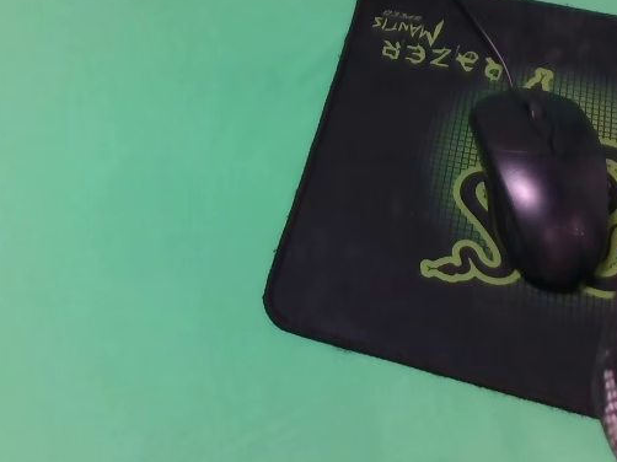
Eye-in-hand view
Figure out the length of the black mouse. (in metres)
Approximately 0.109m.
